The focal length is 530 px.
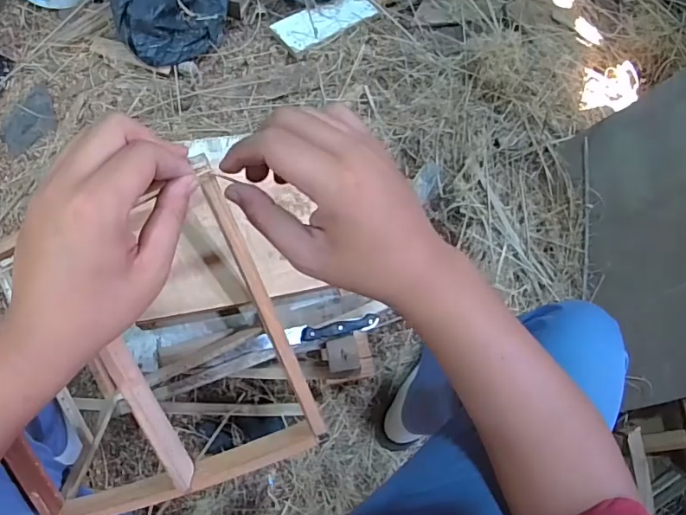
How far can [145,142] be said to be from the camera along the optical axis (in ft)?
0.87

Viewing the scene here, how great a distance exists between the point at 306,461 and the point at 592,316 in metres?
0.56

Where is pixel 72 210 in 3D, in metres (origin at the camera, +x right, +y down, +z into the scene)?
(-0.127, -0.023, 0.227)

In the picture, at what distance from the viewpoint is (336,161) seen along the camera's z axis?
11.40 inches

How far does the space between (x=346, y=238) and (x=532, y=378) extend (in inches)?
6.23

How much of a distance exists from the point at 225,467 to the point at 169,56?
0.83m

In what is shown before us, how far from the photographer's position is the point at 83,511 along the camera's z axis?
1.073 feet

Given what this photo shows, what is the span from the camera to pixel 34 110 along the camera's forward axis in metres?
0.88

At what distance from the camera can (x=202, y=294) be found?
2.055ft

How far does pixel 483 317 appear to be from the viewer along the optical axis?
331mm

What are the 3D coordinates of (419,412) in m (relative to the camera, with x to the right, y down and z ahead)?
(0.123, 0.221, 0.758)

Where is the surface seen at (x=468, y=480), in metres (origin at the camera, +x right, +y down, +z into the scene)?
(0.119, 0.184, 0.421)

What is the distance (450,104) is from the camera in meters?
1.02

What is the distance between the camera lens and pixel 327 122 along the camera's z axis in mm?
309

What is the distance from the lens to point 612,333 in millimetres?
433
